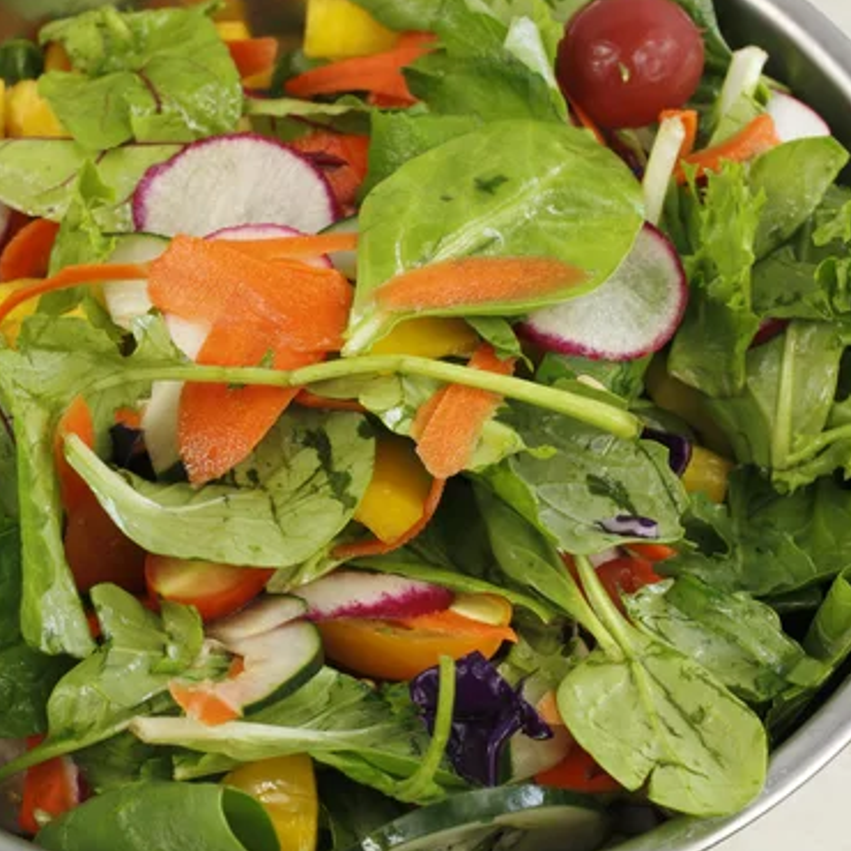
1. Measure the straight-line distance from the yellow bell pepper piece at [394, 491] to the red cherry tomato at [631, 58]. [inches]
4.0
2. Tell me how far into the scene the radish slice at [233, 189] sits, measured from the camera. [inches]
16.5
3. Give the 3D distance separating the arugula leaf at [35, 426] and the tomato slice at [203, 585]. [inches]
1.5
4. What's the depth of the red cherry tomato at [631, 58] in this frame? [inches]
16.8
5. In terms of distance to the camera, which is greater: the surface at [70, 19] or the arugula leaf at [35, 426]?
surface at [70, 19]
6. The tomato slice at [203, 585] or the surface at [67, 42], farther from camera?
surface at [67, 42]
